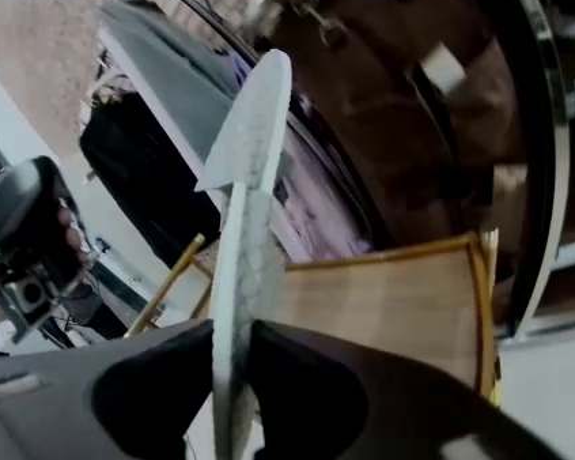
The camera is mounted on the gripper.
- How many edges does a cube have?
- Twelve edges
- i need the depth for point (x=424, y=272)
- Looks like 280mm.
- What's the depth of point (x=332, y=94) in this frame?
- I'd estimate 272mm.
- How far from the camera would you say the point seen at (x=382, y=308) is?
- 285mm, roughly.
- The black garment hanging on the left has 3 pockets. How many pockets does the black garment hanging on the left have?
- The black garment has 3 pockets.
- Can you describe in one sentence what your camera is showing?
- A gripper holds a pale, flat, pointed object upright in a tilted view of a room with hanging clothes and a wood-framed piece of furniture behind it.
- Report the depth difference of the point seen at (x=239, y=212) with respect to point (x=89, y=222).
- About -1045mm.
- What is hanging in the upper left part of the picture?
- Clothes
